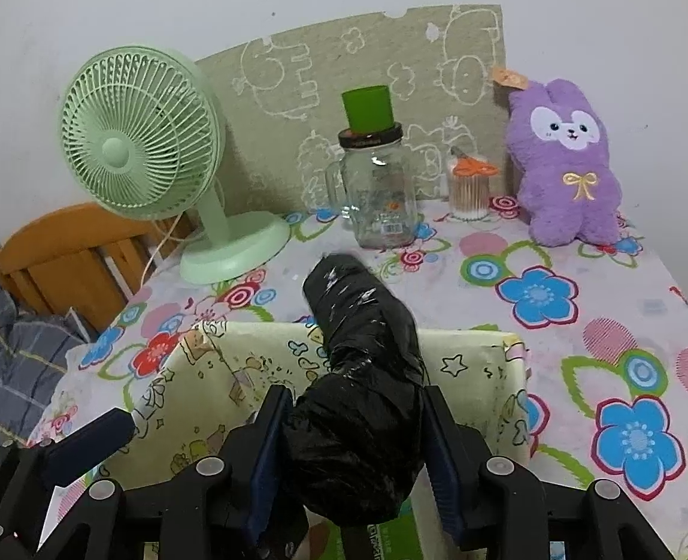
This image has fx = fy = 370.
Input: From this vantage point, how far off is the spot at pixel [397, 59], in m?
Output: 0.428 m
Input: Any idea how far the spot at pixel [244, 418] is from the green fan at [141, 150], in m?
Output: 0.279 m
Input: What's farther from the viewpoint: the green fan at [141, 150] or the spot at pixel [528, 246]?
Output: the spot at pixel [528, 246]
Input: What distance is there between the spot at pixel [587, 321] and the spot at pixel [397, 59], in m?
Output: 0.392 m
Input: What's the distance to the spot at pixel [522, 505] from the camera position, in m?
Output: 0.057 m
